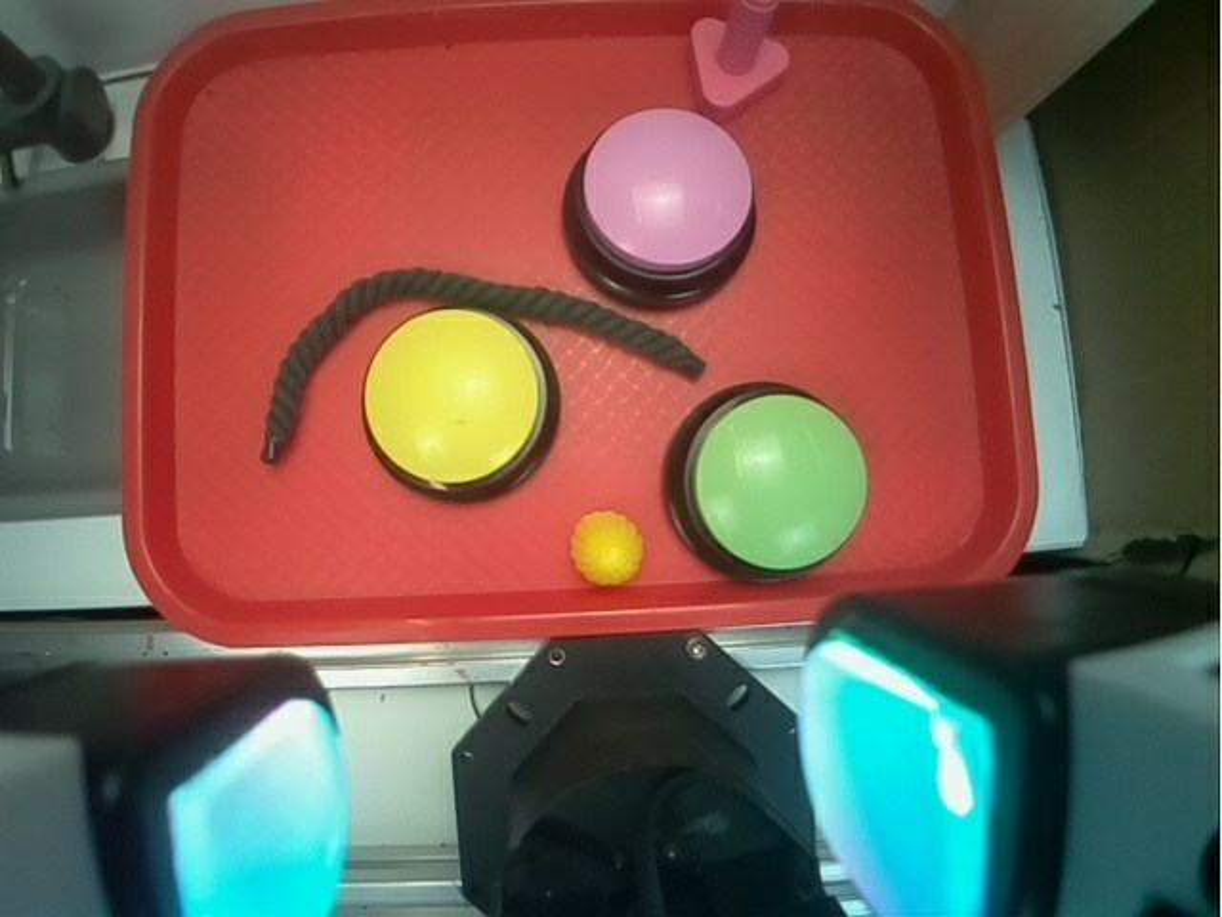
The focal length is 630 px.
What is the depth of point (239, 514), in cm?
27.8
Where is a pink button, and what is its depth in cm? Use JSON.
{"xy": [669, 195], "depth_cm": 26.2}
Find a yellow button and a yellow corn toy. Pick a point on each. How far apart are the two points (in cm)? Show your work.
Yellow button: pixel (459, 398), depth ≈ 25.1 cm
Yellow corn toy: pixel (608, 545), depth ≈ 26.0 cm
Gap across the image ≈ 8.4 cm
Depth gap = 26.0 - 25.1 = 0.9 cm
Total distance = sqrt(gap across the image^2 + depth gap^2) = sqrt(8.4^2 + 0.9^2) = 8.4 cm
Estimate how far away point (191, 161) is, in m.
0.287
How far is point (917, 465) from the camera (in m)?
0.286
